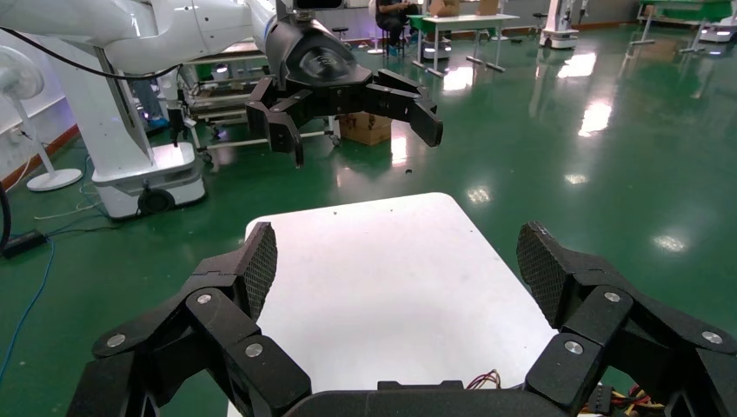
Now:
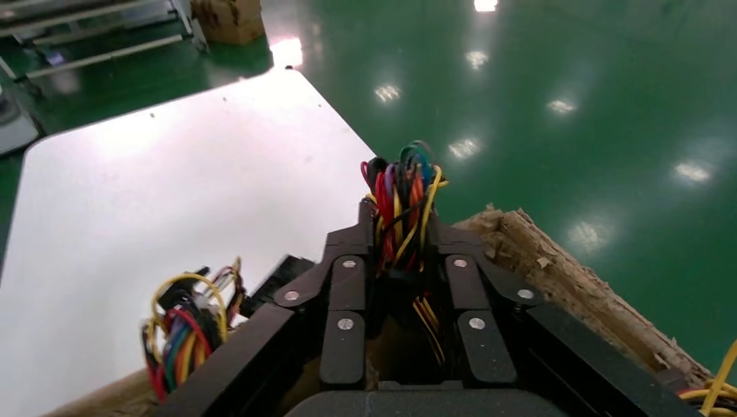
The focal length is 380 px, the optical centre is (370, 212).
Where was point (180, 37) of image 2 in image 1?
[322, 133]
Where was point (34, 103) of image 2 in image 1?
[204, 168]
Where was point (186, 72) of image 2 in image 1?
[321, 161]
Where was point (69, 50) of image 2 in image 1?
[232, 129]
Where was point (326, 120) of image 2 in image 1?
[477, 245]
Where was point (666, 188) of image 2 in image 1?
out of view
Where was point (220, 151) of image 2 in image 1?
[390, 255]
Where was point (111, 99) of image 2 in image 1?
[260, 173]
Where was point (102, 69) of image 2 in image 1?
[256, 147]
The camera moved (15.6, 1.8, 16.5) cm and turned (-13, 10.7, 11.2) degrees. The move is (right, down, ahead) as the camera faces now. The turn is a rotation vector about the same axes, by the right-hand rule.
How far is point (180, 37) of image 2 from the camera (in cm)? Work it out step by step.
In image 1: (322, 133)
Lens distortion: small
With the camera's turn undone = (322, 133) rotated by (13, -10.7, -11.2) degrees = (215, 51)
Disparity in x = 215 - 180 = 35 px
Pixels from centre = 215 - 370 = -155 px
Depth = (focal length · move right - pixels from centre · move ahead) / disparity = (380 · 15.6 - (-155) · 16.5) / 35 = (5928 - (-2557.5)) / 35 = 8485.5 / 35 = 242.4 cm
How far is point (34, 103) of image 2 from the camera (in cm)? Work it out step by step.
In image 1: (204, 168)
Lens distortion: small
With the camera's turn undone = (204, 168) rotated by (13, -10.7, -11.2) degrees = (84, 114)
Disparity in x = 84 - 34 = 50 px
Pixels from centre = 84 - 370 = -286 px
Depth = (focal length · move right - pixels from centre · move ahead) / disparity = (380 · 15.6 - (-286) · 16.5) / 50 = (5928 - (-4719)) / 50 = 10647 / 50 = 212.9 cm
